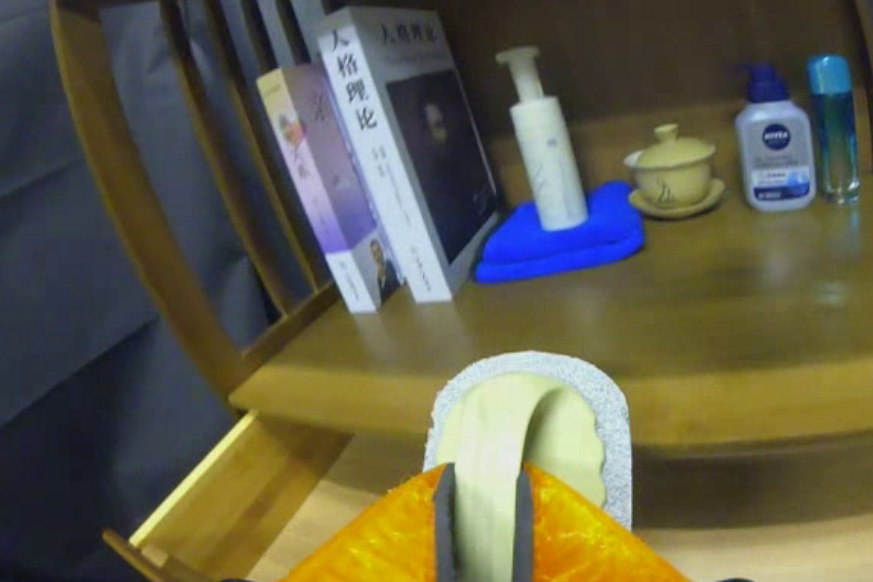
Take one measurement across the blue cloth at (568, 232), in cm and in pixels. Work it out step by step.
Actual span ≈ 12.8 cm
Opposite edges: (481, 254), (638, 215)
Span in pixels = √((638 - 481)² + (254 - 215)²) = 162 px
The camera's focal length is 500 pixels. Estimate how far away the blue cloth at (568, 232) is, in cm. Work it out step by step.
Distance from the camera = focal length × actual span / span in pixels = 500 × 12.8 / 162 = 39.5 cm
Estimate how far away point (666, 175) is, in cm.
38.1
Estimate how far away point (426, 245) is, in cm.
37.0
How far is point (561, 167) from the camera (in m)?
0.402
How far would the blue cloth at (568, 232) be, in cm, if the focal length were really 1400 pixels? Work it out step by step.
Distance from the camera = focal length × actual span / span in pixels = 1400 × 12.8 / 162 = 110.6 cm
